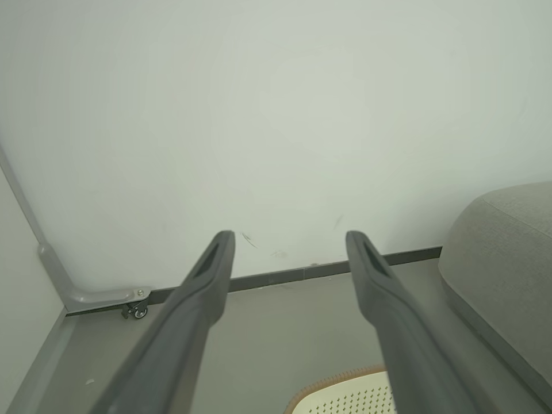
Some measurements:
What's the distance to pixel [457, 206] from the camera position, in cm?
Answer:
Its depth is about 89.1 cm.
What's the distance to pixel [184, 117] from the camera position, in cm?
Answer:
Its depth is about 67.2 cm.
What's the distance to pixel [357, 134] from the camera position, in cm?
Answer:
Its depth is about 74.0 cm.
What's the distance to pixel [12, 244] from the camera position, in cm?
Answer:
Its depth is about 63.6 cm.
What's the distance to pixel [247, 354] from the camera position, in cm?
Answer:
Its depth is about 69.3 cm.
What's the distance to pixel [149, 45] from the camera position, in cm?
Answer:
Its depth is about 60.3 cm.
